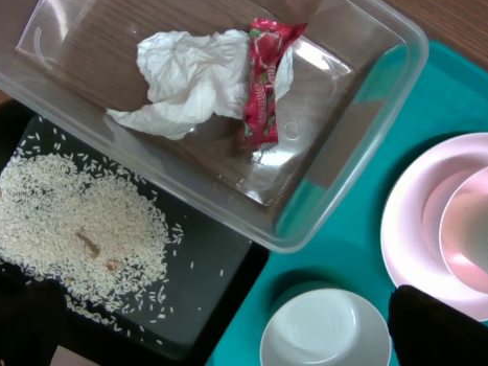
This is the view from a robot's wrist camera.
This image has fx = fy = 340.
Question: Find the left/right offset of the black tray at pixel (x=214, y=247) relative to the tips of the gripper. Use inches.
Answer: left 0.6 inches

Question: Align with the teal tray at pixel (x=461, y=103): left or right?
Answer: right

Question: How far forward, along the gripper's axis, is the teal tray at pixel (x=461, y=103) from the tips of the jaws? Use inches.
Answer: roughly 10.2 inches

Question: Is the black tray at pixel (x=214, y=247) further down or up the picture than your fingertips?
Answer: up

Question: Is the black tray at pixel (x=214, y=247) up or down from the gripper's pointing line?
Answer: down

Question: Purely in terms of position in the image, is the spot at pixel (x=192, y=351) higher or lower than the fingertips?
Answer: lower

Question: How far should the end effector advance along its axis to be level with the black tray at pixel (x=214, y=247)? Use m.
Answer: roughly 0.206 meters

